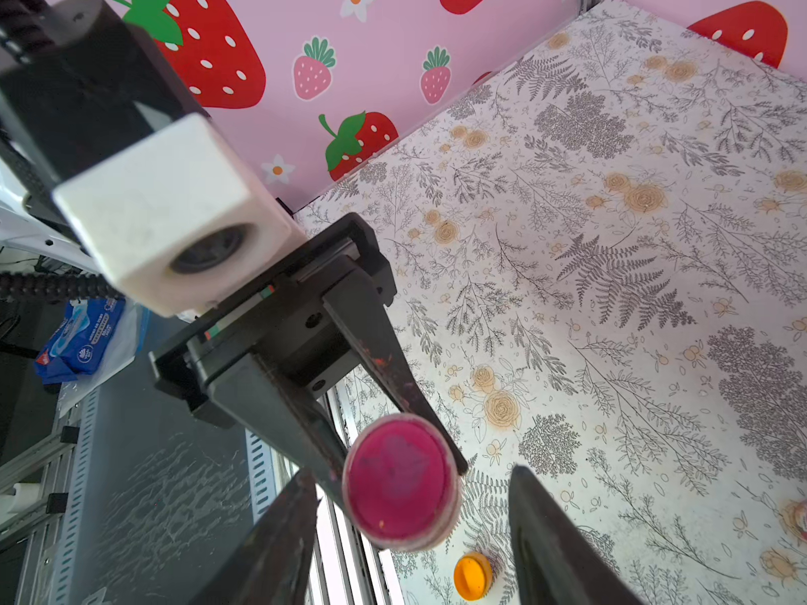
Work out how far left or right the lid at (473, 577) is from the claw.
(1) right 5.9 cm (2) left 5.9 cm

1

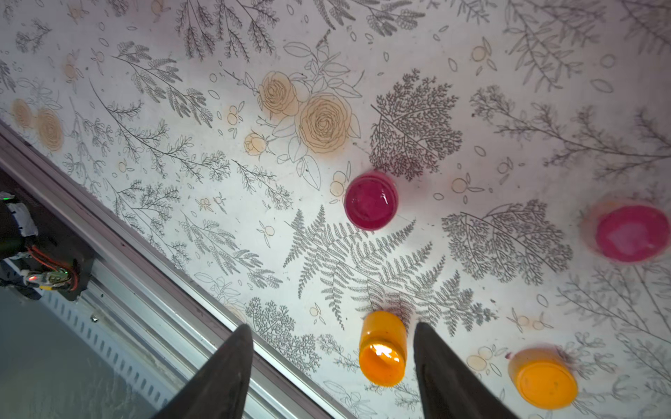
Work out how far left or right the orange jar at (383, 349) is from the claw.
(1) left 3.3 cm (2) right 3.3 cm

2

